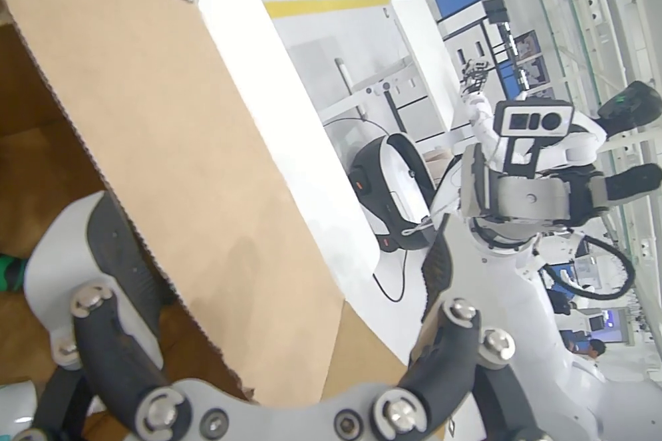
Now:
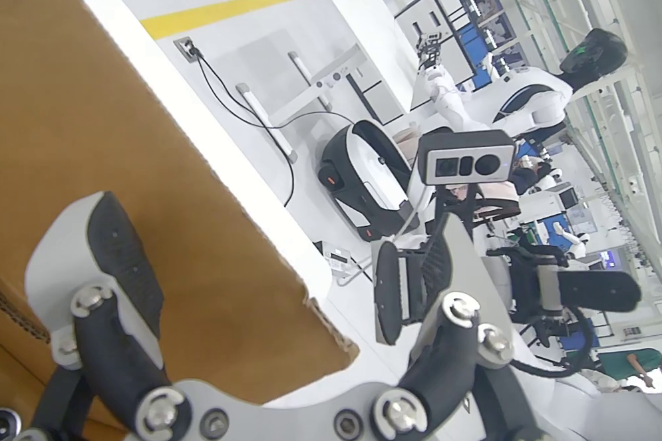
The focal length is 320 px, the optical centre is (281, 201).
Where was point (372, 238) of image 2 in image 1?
[388, 248]
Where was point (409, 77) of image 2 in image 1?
[451, 99]
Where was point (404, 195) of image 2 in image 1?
[427, 211]
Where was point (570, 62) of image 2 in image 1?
[608, 108]
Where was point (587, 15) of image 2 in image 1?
[624, 71]
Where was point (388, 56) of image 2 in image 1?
[436, 75]
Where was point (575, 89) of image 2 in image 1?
[608, 135]
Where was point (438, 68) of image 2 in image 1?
[481, 94]
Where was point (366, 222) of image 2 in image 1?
[386, 231]
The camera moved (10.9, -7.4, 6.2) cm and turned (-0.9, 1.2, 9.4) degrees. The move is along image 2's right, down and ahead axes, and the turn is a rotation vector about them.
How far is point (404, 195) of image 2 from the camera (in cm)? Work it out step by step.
Match in image 1: (427, 211)
Lens distortion: small
With the camera's turn undone = (427, 211) rotated by (0.9, -1.2, -9.4) degrees = (418, 183)
Shift in x = 418 − 404 = 14 px
Pixels from centre = 418 − 281 = 137 px
Depth = (focal length × move right − pixels from centre × move ahead) ÷ shift = (320 × 10.9 − 137 × 6.2) ÷ 14 = (3488 − 849.4) ÷ 14 = 2638.6 ÷ 14 = 188.5 cm
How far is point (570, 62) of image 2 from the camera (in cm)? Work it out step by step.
Match in image 1: (608, 108)
Lens distortion: too large to triangulate
Depth ≈ 133.8 cm
